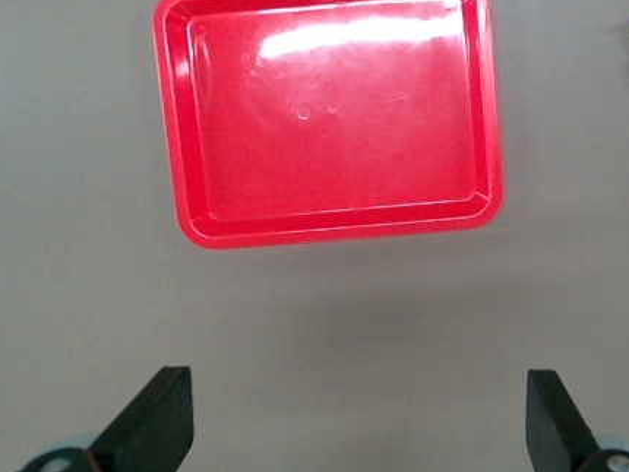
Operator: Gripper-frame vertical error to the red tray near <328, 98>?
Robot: You'd move 9.6 centimeters up.
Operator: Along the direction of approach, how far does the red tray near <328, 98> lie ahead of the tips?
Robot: Something like 43.2 centimeters.
